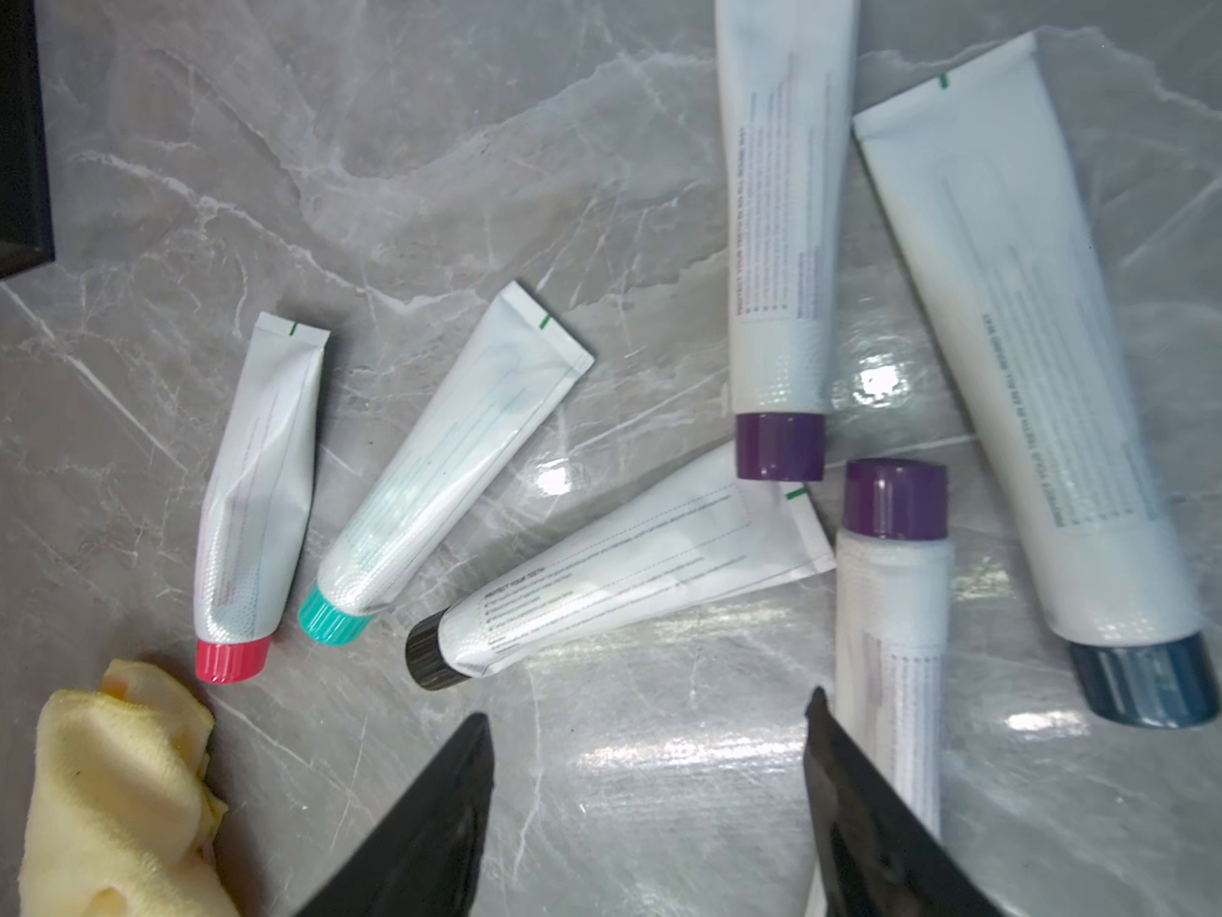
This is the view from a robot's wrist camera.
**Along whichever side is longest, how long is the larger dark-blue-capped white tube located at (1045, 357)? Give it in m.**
That's around 0.171 m.

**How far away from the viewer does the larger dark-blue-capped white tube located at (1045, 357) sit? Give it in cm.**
Close to 13.0 cm.

